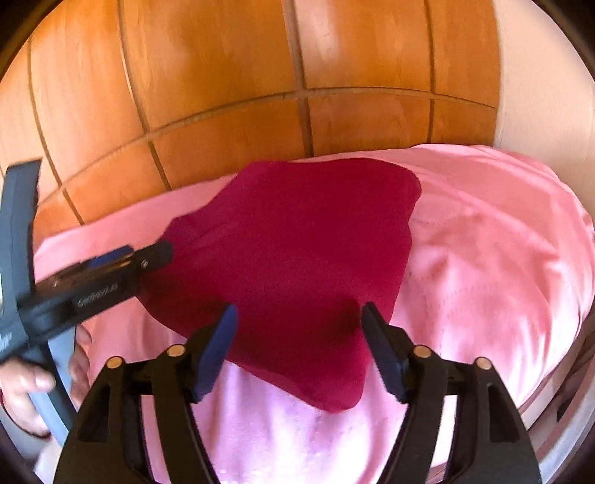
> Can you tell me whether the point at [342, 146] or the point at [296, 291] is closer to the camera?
The point at [296, 291] is closest.
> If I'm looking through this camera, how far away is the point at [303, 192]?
Roughly 19.9 centimeters from the viewpoint.
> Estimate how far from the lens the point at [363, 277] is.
Estimated at 13.4 centimeters.
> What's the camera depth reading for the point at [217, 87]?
Somewhere near 40.5 centimeters.
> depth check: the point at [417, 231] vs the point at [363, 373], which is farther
The point at [417, 231], it's more distant.
